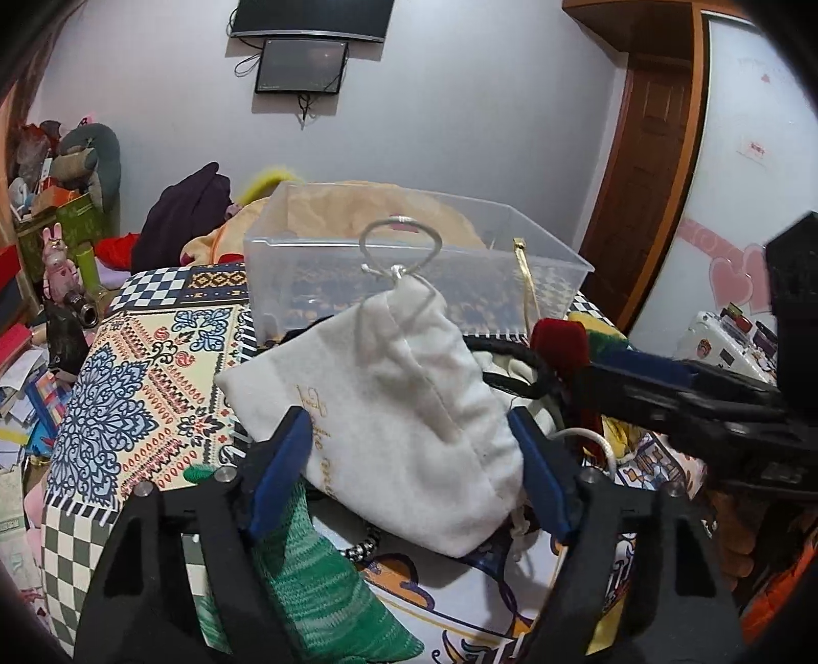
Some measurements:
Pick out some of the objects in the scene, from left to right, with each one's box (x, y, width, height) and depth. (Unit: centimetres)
dark purple cloth: [131, 162, 101, 111], 65.2 cm
clear plastic bin: [244, 183, 349, 161], 17.9 cm

